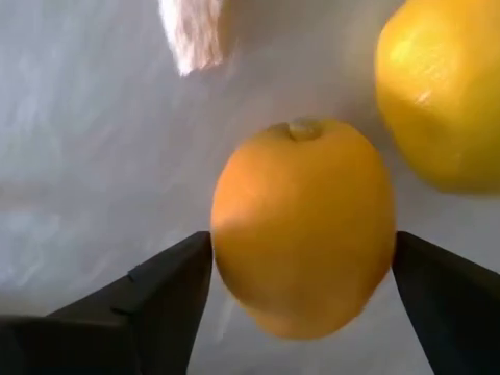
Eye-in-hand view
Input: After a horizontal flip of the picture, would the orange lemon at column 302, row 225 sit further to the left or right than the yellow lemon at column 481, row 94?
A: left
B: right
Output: B
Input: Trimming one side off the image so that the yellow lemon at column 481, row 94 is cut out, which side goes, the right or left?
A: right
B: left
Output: A
